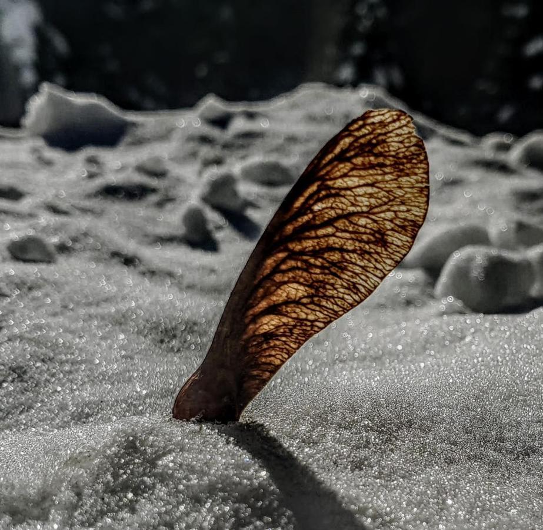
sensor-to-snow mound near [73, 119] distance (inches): 13
